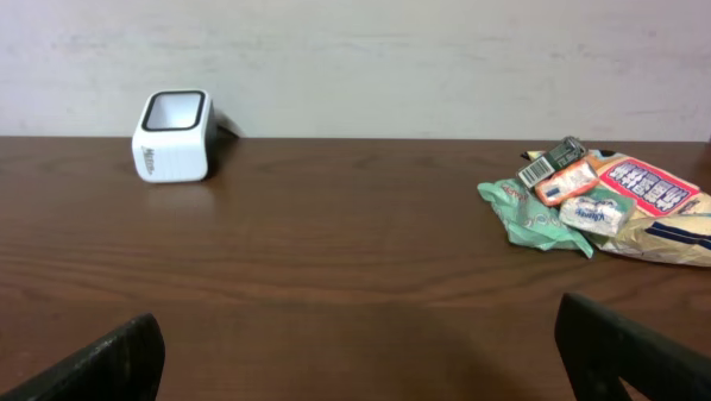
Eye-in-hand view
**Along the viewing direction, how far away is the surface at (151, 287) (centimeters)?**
33.4cm

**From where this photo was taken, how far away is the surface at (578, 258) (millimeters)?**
373mm

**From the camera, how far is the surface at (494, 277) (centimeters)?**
35.0cm

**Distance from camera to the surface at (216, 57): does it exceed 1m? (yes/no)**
No

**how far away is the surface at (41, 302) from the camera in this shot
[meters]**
0.316m

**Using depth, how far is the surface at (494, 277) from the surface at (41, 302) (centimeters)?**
39.1cm

